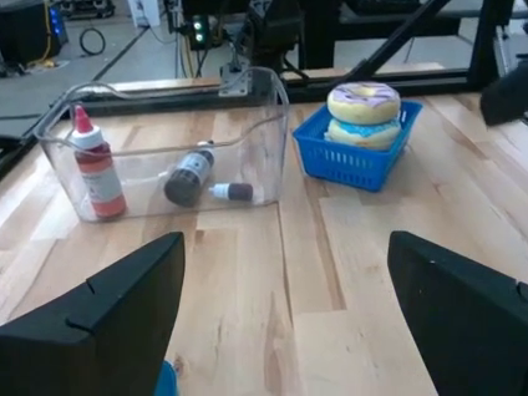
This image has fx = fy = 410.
With left and right reversed by mistake, which of the red bottle at pixel (95, 160) or the frosted donut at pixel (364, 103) would be picked as 'the one on the right'? the red bottle
Suppose an object were set at the exact midpoint of the red bottle at pixel (95, 160) and the frosted donut. Would it show up left of the red bottle at pixel (95, 160) in the image? no
Say the blue basket at pixel (346, 165) is blown rightward. Does it drift toward the edge or the middle of the image? the edge
